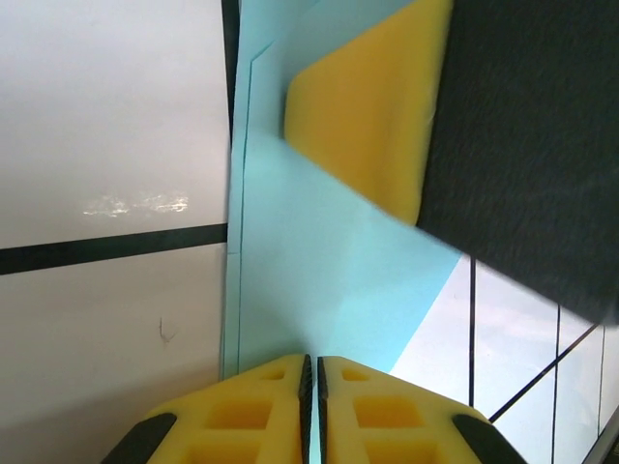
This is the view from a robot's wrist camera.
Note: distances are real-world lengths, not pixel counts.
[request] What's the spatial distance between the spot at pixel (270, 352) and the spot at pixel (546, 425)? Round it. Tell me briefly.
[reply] Around 21 centimetres.
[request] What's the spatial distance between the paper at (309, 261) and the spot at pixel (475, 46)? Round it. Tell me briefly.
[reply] Around 6 centimetres.
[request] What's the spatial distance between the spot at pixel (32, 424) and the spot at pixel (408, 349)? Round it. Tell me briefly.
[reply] Around 10 centimetres.
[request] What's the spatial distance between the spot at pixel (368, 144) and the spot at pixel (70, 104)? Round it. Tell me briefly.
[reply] Around 5 centimetres.
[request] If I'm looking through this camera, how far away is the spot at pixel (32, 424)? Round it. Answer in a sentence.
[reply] The spot at pixel (32, 424) sits about 6 centimetres away.
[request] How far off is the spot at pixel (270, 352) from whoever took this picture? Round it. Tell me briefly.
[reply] Roughly 9 centimetres from the viewpoint.
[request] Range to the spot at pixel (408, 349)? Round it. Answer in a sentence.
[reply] The depth is 13 centimetres.
